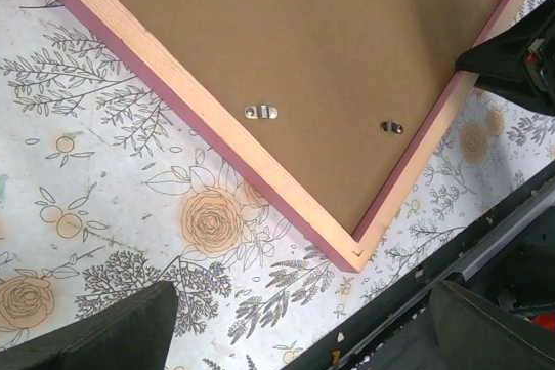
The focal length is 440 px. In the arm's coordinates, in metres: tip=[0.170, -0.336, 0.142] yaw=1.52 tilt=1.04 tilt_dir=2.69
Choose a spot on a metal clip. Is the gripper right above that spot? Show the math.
Metal clip: at (263, 112)
Spot straight below the gripper: (184, 270)
Gap right in the picture ~ 0.045 m
Gap up in the picture ~ 0.099 m
Picture right, in the arm's axes = (cos(yaw), sin(yaw)) = (cos(1.52), sin(1.52)) = (0.051, 0.999)
Picture up, in the arm's axes = (-sin(yaw), cos(yaw)) = (-0.999, 0.051)
Move = gap right * picture right + gap up * picture up = 0.045 * (0.051, 0.999) + 0.099 * (-0.999, 0.051) = (-0.097, 0.050) m
Goal = tip + move = (0.170, -0.336) + (-0.097, 0.050) = (0.073, -0.286) m
Distance to move = sqrt((-0.097)**2 + 0.050**2) = 0.109 m
Lined up (within 0.02 m)? 0.109 >= 0.02, so no
